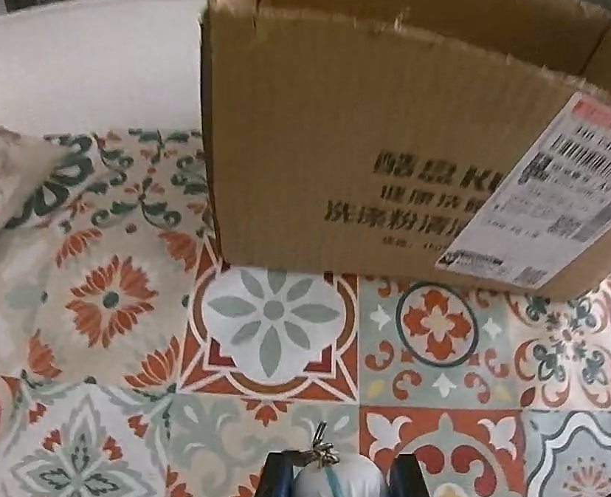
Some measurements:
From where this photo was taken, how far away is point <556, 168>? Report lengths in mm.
174 millimeters

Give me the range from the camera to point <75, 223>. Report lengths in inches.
10.7 inches

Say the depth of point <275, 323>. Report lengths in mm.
241 millimeters

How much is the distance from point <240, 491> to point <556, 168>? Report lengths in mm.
205 millimeters

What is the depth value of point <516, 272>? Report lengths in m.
0.242 meters

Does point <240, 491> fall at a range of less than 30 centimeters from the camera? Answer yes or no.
Yes

